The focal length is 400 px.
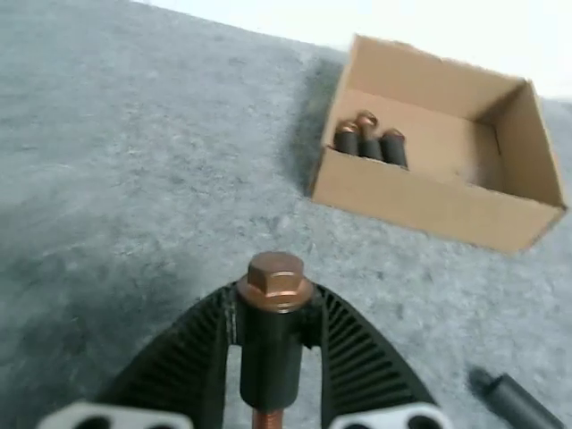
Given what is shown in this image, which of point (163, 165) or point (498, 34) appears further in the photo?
point (498, 34)

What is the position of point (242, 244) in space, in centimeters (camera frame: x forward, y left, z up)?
(24.3, 3.3, -1.8)

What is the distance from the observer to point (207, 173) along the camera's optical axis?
0.276 m

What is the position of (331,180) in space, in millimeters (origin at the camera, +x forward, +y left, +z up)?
(255, -22, 22)

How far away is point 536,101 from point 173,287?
0.958 ft

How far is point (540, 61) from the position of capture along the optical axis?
38.8 cm

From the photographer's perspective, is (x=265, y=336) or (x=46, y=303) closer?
(x=265, y=336)

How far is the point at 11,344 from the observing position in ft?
0.618

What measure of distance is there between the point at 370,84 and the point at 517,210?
181 mm

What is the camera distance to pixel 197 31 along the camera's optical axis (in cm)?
39.5

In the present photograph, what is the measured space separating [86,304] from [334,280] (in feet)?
0.437

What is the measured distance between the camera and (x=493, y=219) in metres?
0.249

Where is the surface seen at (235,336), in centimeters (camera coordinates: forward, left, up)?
(10.7, 1.6, -3.2)

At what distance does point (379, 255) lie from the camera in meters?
0.254

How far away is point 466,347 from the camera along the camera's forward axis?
0.733 ft

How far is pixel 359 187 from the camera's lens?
25.4 centimetres

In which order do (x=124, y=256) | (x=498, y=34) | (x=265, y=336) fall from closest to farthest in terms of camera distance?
(x=265, y=336)
(x=124, y=256)
(x=498, y=34)

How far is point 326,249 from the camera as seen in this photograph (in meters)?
0.251

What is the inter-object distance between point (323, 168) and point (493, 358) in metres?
0.144

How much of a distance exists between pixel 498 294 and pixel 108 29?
1.277 feet

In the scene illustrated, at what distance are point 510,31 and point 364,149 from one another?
20.9cm

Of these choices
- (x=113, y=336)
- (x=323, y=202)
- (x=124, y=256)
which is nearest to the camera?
(x=113, y=336)

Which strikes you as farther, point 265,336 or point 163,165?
point 163,165
